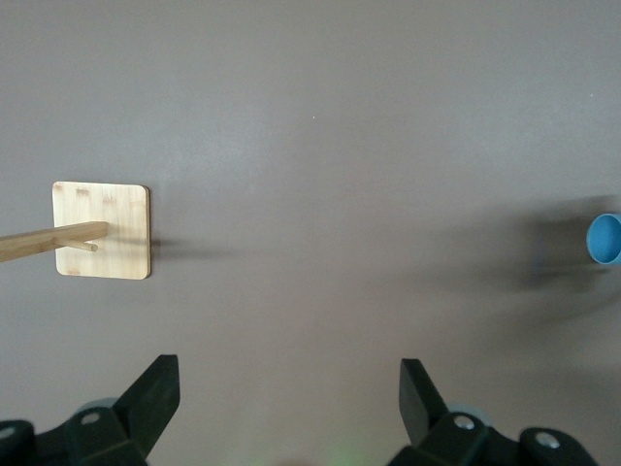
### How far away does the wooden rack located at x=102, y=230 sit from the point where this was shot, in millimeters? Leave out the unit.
612

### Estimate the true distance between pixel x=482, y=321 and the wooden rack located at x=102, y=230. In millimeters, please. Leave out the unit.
652

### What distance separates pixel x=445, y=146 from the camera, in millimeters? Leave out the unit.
599

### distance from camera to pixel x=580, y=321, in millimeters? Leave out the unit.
629

